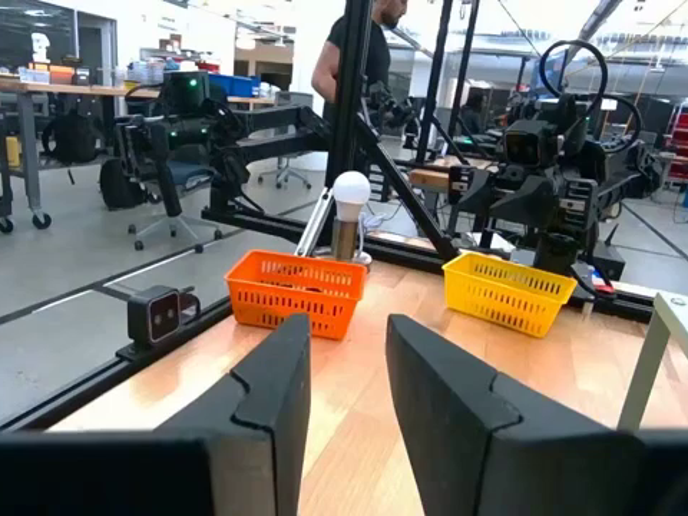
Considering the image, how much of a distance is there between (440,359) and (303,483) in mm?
279

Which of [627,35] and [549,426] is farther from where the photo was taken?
[627,35]

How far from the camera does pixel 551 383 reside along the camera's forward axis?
0.491 m

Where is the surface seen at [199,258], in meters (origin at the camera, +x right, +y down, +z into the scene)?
(-0.961, 0.004, 3.041)

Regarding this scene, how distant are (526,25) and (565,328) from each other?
448.0cm

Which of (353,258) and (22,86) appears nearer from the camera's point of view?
(353,258)

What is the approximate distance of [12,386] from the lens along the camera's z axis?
1.583 metres

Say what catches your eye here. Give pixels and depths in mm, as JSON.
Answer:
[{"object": "table", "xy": [349, 387], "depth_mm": 435}]

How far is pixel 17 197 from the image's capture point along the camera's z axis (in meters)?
3.607

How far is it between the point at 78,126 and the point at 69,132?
0.078m

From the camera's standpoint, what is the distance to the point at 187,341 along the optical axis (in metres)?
0.479

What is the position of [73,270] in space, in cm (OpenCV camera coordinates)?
(-158.0, 7.1, 260.5)

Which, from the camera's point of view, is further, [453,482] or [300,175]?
[300,175]

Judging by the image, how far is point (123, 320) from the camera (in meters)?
2.139

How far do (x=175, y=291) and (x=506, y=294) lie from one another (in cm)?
39.5

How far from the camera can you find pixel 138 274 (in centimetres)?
265.4

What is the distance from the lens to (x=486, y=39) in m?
4.378

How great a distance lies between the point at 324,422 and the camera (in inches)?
15.08
